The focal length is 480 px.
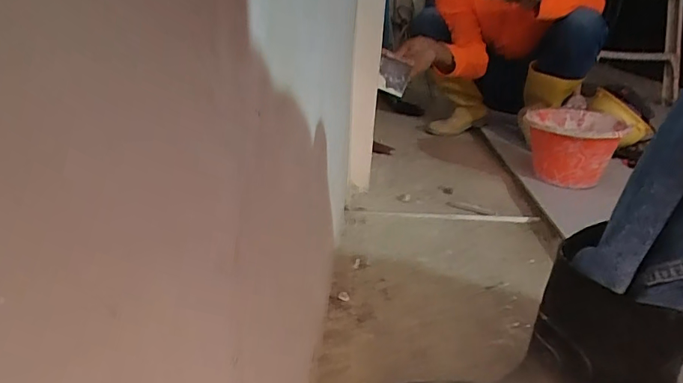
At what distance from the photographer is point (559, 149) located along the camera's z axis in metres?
1.22

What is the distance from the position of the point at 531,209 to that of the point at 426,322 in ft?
1.88

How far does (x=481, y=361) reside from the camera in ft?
2.21

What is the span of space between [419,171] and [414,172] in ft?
0.05

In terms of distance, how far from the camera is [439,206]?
3.915 ft

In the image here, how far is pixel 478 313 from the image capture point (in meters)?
0.78

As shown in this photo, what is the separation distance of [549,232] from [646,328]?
71.3 centimetres

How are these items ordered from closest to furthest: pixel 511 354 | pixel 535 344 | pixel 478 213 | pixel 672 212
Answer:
pixel 672 212
pixel 535 344
pixel 511 354
pixel 478 213

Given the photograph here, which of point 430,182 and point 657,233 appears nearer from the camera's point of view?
point 657,233

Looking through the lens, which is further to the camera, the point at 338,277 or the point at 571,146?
the point at 571,146

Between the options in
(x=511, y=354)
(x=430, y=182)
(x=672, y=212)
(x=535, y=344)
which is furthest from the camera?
(x=430, y=182)

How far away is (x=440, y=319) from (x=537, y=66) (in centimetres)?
110.3

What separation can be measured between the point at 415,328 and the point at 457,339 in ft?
0.21

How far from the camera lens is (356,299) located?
2.553ft

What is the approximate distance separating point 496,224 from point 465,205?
9.7cm

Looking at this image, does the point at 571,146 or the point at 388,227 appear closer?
the point at 388,227

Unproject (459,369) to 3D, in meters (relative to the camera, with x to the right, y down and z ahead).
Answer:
(0.162, 0.245, 0.660)

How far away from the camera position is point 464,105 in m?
1.78

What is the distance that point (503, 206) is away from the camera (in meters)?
1.18

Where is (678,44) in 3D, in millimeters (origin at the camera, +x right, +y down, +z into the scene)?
(1650, -721, 2359)

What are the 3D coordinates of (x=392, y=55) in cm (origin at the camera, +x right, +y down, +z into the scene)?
(13.7, -36.4, 128.9)

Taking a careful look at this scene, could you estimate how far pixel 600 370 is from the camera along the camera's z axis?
1.424 feet

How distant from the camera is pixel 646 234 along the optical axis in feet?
1.14
